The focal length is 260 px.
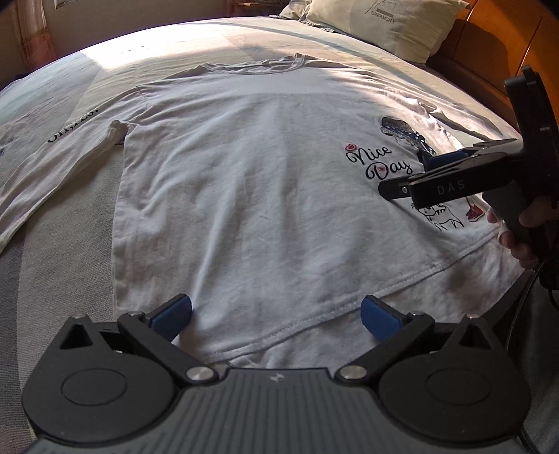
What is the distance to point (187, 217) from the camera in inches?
7.37

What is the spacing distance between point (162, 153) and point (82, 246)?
12.0 cm

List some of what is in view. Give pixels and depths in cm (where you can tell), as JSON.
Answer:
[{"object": "white long-sleeved shirt", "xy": [266, 196], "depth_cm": 20.7}, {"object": "wooden headboard", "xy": [507, 52]}, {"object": "grey bedspread", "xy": [52, 279]}, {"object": "hem", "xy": [280, 337], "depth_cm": 14.1}]

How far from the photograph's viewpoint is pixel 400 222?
20.6cm

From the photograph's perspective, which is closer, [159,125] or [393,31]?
[159,125]

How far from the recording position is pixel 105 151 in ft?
0.747

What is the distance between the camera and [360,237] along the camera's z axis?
0.191m

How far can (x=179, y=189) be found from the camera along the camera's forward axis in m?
0.204

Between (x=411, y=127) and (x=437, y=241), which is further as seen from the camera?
(x=411, y=127)

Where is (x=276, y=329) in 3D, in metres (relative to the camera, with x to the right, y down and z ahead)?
(0.000, 0.054, 0.144)

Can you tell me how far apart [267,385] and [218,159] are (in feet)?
0.697

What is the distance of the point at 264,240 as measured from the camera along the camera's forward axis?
181 mm

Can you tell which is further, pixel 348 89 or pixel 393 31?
pixel 393 31

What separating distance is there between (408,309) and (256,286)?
106mm

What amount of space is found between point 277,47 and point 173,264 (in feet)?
1.985

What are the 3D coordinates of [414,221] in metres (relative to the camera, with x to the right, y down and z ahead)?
(0.123, -0.013, 0.209)

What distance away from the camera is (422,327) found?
0.077 metres

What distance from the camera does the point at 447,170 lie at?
15.8 centimetres
